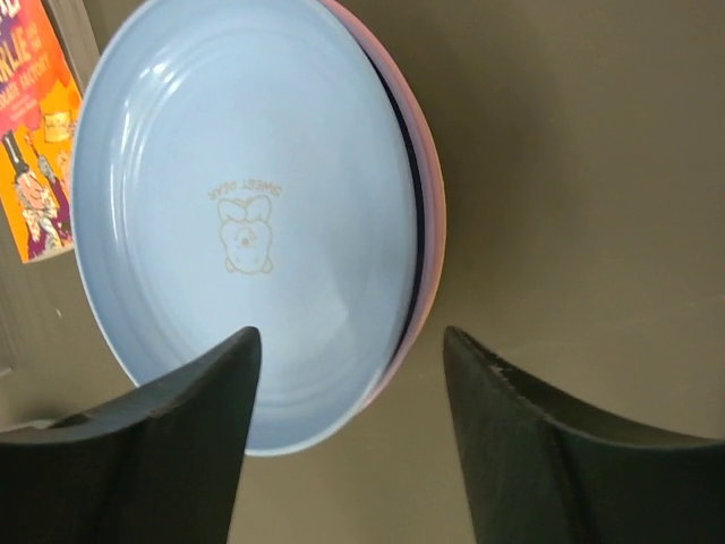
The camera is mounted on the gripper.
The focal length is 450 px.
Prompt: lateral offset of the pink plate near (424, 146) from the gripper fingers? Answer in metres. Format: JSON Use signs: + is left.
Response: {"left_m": -0.026}

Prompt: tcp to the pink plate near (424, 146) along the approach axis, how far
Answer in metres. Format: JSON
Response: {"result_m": 0.057}

